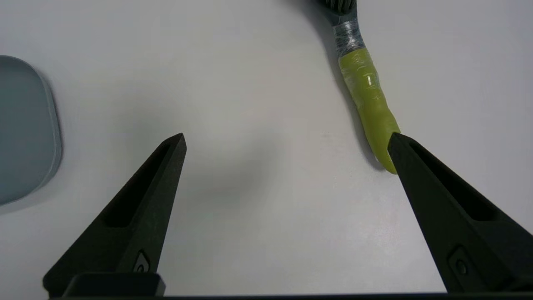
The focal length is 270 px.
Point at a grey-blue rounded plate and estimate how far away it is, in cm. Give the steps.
Pixel: (24, 129)
Endpoints: (31, 66), (31, 192)
Apparent size = 192 - 66 = 126 px
Actual size ~ 11.6 cm
Depth = focal length * actual size / apparent size = 270 * 11.6 / 126 = 24.9 cm
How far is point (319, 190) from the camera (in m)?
0.246
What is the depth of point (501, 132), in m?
0.252
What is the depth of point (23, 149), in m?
0.247
